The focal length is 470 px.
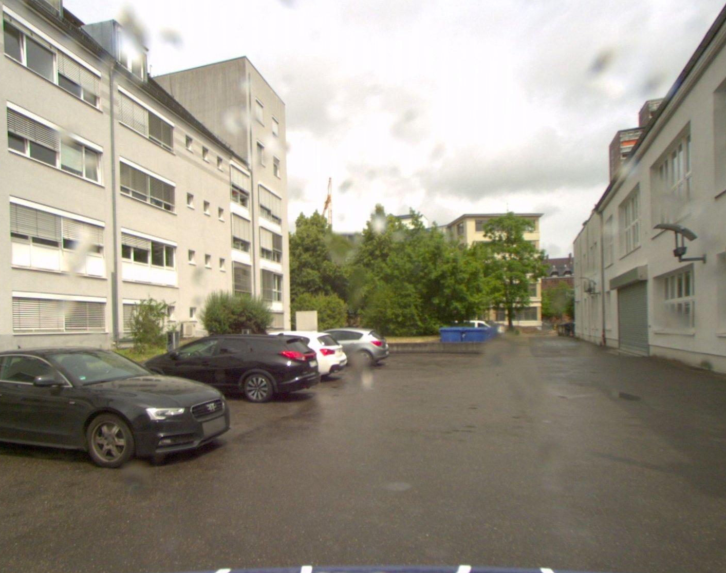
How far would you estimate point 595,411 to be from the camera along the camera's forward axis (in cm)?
903

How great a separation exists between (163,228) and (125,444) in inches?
759

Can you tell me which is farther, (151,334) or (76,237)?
(76,237)

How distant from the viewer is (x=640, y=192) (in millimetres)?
23279

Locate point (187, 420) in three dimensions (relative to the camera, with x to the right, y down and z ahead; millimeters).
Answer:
(-2084, 1562, 5136)

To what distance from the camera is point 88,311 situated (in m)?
17.0

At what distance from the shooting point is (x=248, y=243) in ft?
104

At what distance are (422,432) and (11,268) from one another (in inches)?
566

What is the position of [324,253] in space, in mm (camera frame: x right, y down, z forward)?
(-4252, -3156, 47068)

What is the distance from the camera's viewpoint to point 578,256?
44362 millimetres

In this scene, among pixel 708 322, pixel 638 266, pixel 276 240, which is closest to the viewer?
pixel 708 322

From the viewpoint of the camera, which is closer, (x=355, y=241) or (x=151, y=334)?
(x=151, y=334)

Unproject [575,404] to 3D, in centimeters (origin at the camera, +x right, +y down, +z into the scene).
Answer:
(424, 246, 1000)

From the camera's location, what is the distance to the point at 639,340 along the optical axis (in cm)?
2248

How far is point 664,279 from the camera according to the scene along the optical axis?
1972cm

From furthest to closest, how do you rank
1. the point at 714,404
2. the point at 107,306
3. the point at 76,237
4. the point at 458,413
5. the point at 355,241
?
1. the point at 355,241
2. the point at 107,306
3. the point at 76,237
4. the point at 714,404
5. the point at 458,413

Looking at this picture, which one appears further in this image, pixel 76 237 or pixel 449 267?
pixel 449 267

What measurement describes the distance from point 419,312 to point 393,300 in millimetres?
1839

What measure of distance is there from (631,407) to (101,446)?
909 centimetres

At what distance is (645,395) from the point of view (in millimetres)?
10807

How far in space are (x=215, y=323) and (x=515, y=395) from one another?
1326 centimetres

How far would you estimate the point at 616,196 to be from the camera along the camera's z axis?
27417 millimetres

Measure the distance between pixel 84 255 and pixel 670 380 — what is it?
1931cm
